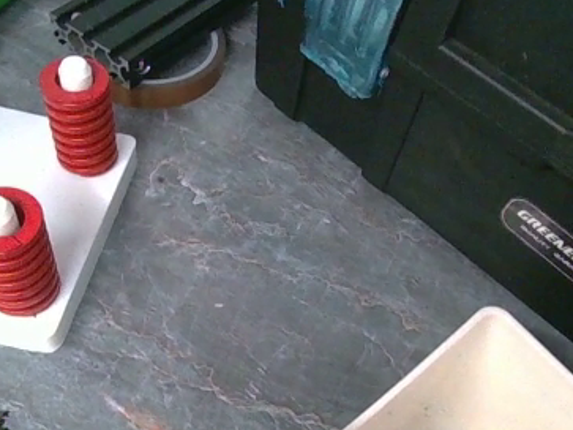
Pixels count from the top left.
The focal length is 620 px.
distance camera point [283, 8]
From the lens, point [283, 8] is about 305 mm away.
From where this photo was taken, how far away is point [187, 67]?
The distance from the camera to point [187, 67] comes out to 364 mm.
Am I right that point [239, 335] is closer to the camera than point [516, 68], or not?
no
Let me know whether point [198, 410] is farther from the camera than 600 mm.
no
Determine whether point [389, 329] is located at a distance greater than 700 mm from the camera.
no
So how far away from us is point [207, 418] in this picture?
From the viewpoint of this photo, point [207, 418] is 257 mm away.
